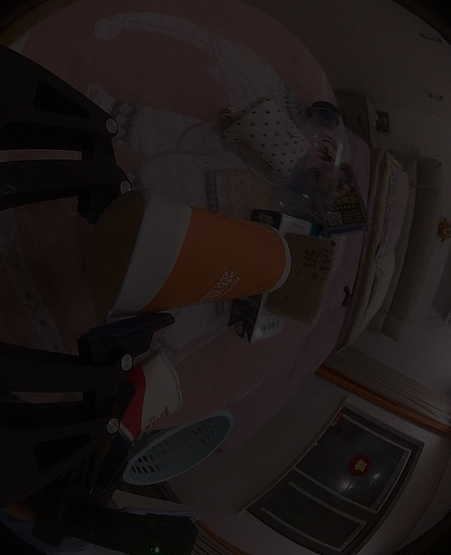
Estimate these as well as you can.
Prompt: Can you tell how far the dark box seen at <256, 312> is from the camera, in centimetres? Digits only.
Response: 20.5

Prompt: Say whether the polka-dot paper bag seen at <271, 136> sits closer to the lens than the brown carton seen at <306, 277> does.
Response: Yes.

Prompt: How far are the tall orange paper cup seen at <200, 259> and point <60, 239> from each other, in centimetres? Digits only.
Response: 9.7

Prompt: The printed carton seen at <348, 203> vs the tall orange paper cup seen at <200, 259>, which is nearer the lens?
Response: tall orange paper cup

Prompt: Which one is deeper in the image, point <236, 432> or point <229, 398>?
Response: point <236, 432>

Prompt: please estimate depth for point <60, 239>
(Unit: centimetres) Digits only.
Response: 10.6

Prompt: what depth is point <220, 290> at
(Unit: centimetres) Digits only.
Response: 10.6

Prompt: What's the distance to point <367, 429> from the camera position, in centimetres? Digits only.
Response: 148.4

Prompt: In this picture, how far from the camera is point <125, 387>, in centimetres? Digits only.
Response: 14.1

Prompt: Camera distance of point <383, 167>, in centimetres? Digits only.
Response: 97.7

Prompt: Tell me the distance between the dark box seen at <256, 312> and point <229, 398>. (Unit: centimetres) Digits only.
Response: 17.8

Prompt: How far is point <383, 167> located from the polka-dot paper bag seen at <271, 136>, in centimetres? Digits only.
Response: 141.5

